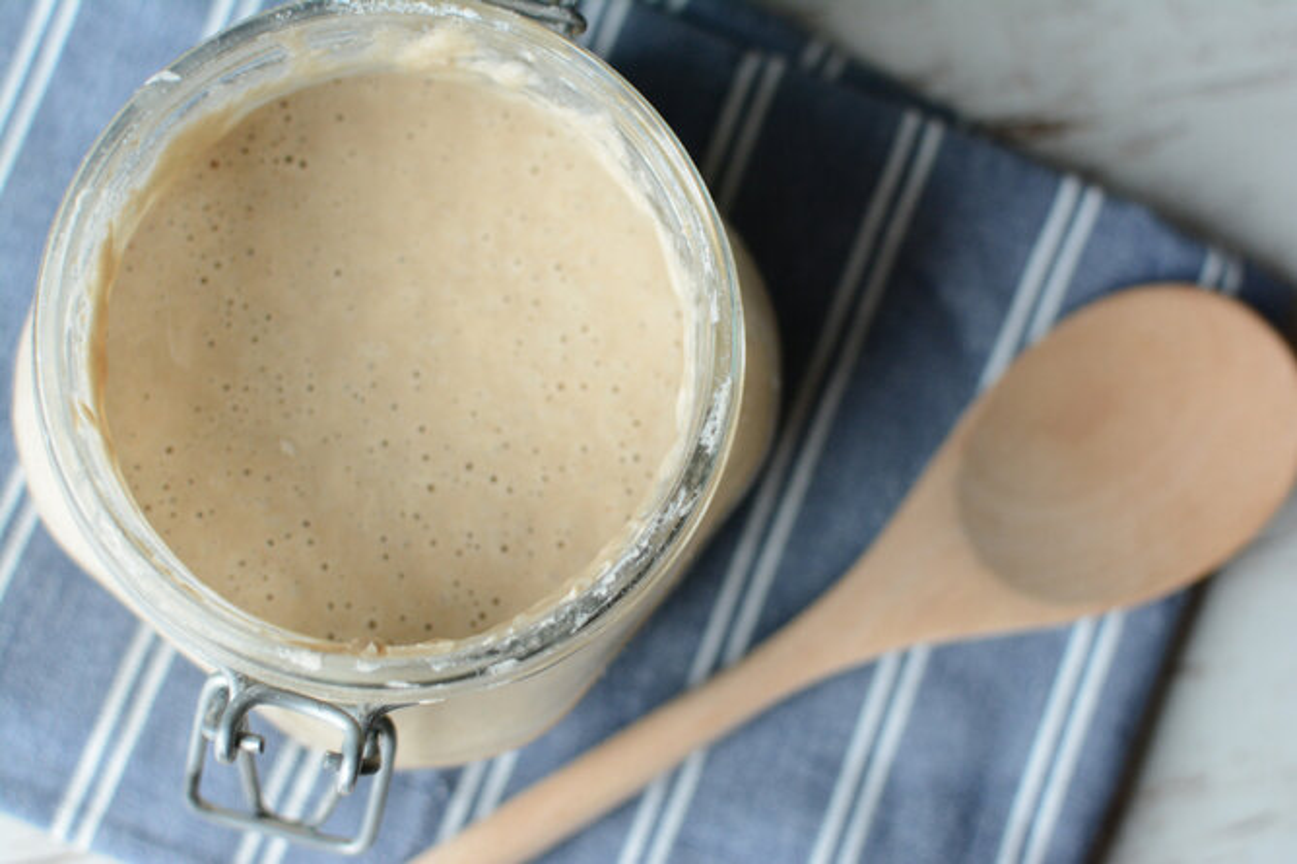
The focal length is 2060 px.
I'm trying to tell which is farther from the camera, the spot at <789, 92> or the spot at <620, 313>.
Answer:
the spot at <789, 92>
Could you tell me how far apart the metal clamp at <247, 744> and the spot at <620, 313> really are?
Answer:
roughly 8.5 cm
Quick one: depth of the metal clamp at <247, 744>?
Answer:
roughly 29.7 cm
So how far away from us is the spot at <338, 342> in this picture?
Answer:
roughly 31.6 cm
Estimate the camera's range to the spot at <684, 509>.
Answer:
roughly 28.9 cm
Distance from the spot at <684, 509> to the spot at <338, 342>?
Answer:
roughly 6.4 cm
